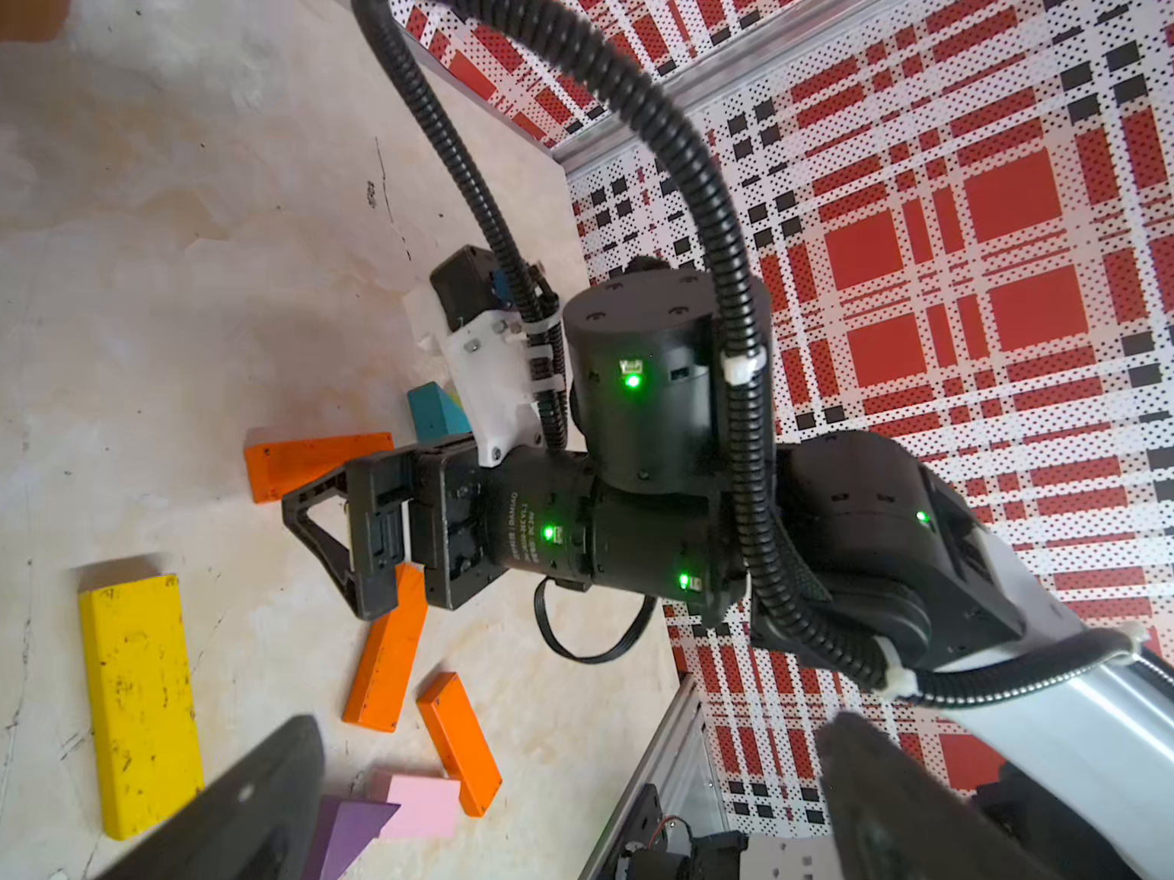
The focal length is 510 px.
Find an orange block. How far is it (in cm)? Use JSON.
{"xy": [448, 715], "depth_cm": 33.7}
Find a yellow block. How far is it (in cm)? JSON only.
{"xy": [148, 759], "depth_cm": 20.0}
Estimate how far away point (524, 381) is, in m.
0.231
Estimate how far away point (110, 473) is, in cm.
21.9
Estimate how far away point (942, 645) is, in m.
0.163
